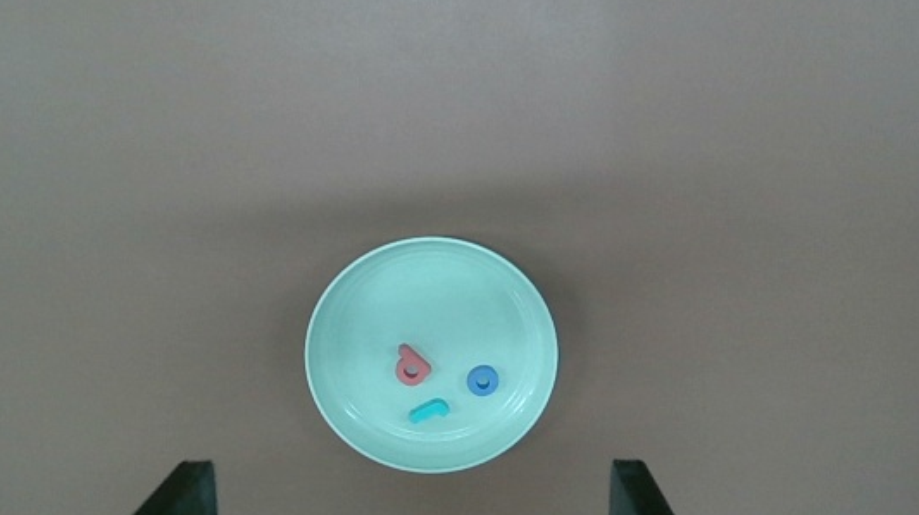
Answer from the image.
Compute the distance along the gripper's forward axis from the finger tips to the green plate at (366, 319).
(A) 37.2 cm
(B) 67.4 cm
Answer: (A)
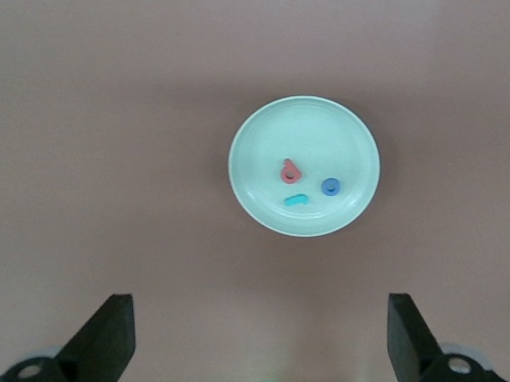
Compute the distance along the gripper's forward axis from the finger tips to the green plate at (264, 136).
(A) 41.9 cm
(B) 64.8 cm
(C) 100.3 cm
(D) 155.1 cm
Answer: (A)
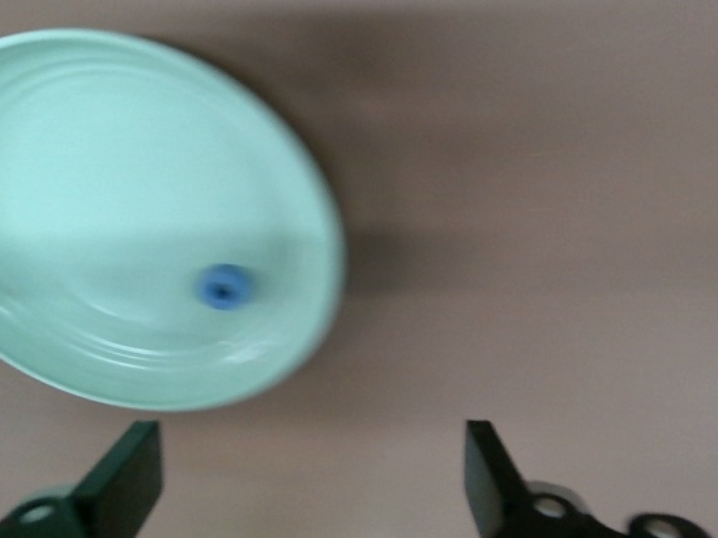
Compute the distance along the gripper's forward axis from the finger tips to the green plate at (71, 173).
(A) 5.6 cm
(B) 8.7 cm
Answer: (B)
